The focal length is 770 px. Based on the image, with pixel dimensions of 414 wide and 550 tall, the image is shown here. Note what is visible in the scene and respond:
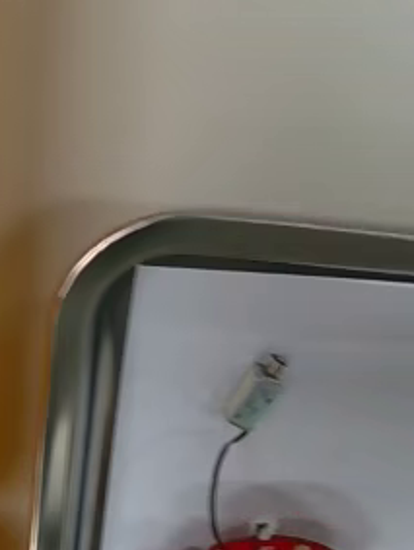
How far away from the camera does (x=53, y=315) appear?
22.4cm

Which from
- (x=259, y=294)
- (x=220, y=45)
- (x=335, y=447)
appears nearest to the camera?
(x=220, y=45)

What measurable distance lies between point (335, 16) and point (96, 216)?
0.327 feet

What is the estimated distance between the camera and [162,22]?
0.762ft

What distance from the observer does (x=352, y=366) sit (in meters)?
0.279

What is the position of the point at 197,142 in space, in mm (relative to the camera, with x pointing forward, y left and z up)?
(245, 3, 43)

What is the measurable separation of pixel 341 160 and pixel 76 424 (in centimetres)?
12.2

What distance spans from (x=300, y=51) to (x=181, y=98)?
0.041 metres

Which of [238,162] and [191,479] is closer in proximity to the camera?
[238,162]

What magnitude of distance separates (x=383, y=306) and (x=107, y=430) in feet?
0.347

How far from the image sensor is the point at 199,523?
0.289 metres

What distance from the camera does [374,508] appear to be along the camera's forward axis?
0.301 m

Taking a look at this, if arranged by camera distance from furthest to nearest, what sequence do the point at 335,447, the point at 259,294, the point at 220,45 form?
the point at 335,447 → the point at 259,294 → the point at 220,45

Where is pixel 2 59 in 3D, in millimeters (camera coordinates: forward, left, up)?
(228, 62, 66)

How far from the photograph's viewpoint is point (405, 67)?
0.250m

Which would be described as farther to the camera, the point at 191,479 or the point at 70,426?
the point at 191,479

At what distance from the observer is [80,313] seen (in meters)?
0.226

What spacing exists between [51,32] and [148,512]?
17.2 cm

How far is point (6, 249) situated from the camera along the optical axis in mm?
246

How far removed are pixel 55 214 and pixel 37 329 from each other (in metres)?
0.040

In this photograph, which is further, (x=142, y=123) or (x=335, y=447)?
(x=335, y=447)

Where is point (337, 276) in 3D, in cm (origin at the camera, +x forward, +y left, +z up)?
(26.5, -4.5, 0.0)

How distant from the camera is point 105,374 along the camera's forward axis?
25.5 cm
